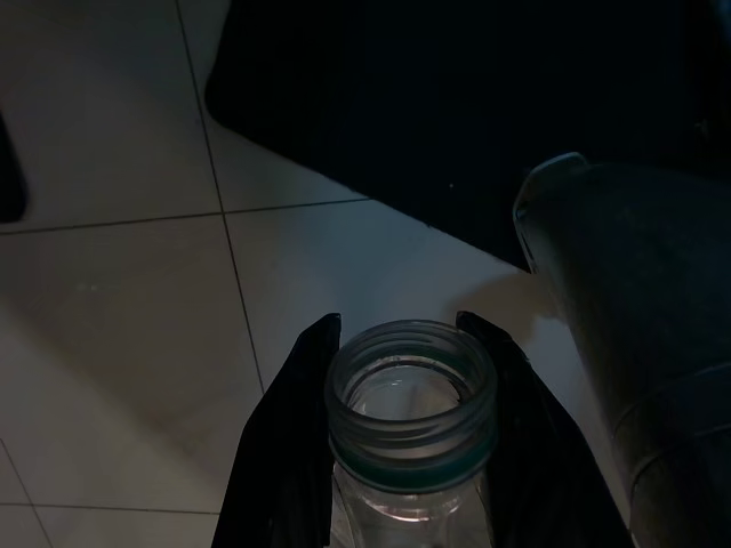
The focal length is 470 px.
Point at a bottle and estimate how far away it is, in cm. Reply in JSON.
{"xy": [423, 365], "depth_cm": 9.1}
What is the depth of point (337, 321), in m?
0.111
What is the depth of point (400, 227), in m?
0.623
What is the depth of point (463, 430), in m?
0.071
